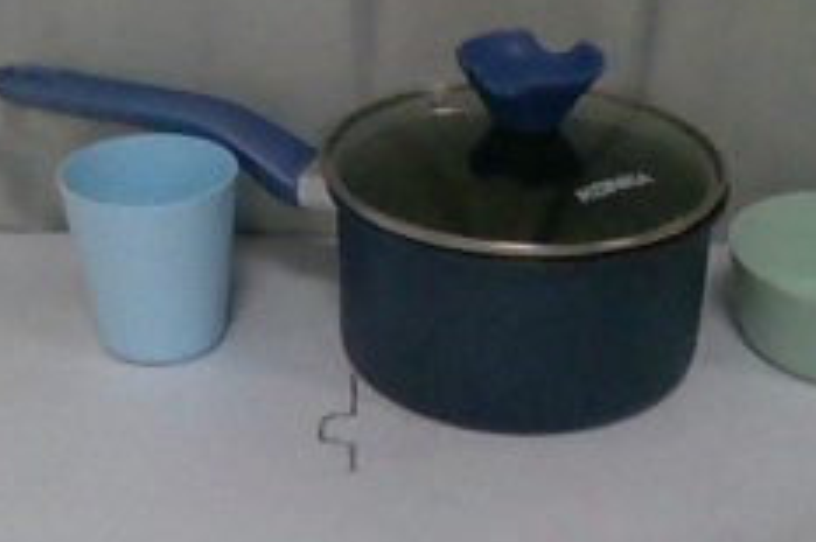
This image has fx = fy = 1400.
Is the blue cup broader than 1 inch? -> yes
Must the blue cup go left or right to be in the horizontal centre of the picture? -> right
